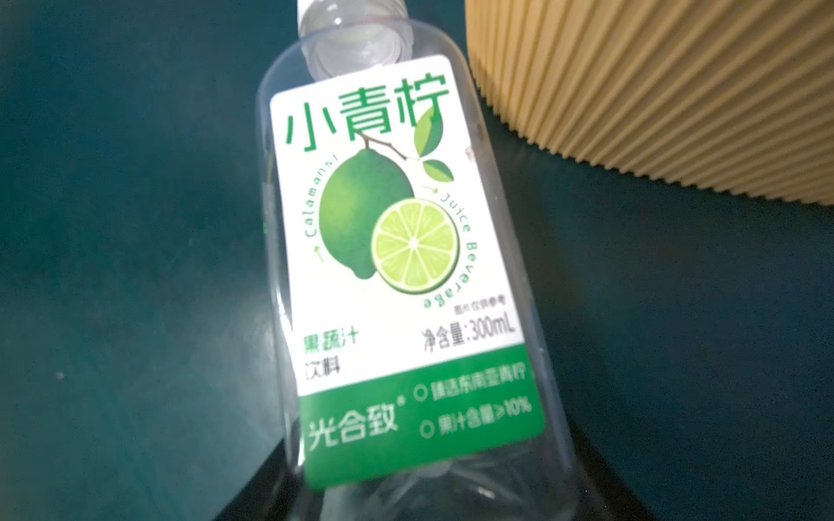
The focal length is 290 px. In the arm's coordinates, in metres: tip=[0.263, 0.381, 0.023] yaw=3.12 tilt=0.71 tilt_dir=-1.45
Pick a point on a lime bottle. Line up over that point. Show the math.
Lime bottle: at (406, 252)
Where the gripper would land: (416, 406)
Offset right in the picture ≈ 0.002 m
Offset up in the picture ≈ 0.041 m
Picture right, in the arm's axes = (cos(yaw), sin(yaw)) = (cos(3.12), sin(3.12)) = (-1.000, 0.022)
Picture up, in the arm's axes = (-sin(yaw), cos(yaw)) = (-0.022, -1.000)
Move = offset right · picture right + offset up · picture up = 0.002 · (-1.000, 0.022) + 0.041 · (-0.022, -1.000) = (-0.003, -0.041) m
Goal = tip + move = (0.263, 0.381) + (-0.003, -0.041) = (0.260, 0.340) m
Distance to move = √((-0.003)² + (-0.041)²) = 0.041 m
Already lined up (within 0.02 m)? 0.041 ≥ 0.02, so no
